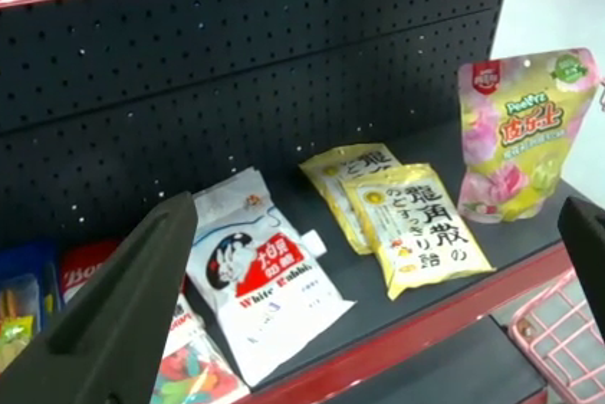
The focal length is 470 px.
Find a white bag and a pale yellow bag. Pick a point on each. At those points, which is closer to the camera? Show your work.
White bag: at (270, 295), depth ≈ 48.8 cm
Pale yellow bag: at (414, 229), depth ≈ 56.3 cm
Depths: 48.8 < 56.3
Answer: white bag
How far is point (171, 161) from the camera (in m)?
0.572
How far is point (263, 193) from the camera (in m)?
0.571
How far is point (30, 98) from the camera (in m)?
0.456
